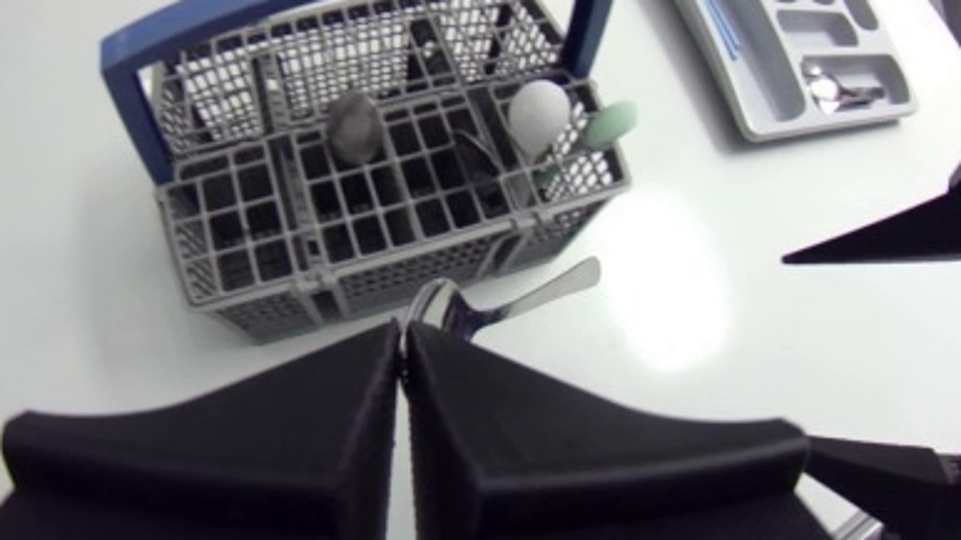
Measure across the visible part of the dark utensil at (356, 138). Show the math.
Physical size: about 3.3 cm
Endpoints: (356, 93), (356, 165)
Size in the image = 165 - 93 = 72 px
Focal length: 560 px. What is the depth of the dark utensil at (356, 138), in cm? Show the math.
Distance = focal length * physical size / size in the image = 560 * 3.3 / 72 = 25.7 cm
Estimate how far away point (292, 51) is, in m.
0.303
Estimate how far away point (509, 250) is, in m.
0.308
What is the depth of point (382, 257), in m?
0.243
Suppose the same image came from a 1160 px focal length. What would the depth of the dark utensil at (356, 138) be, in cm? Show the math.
Distance = focal length * physical size / size in the image = 1160 * 3.3 / 72 = 53.2 cm
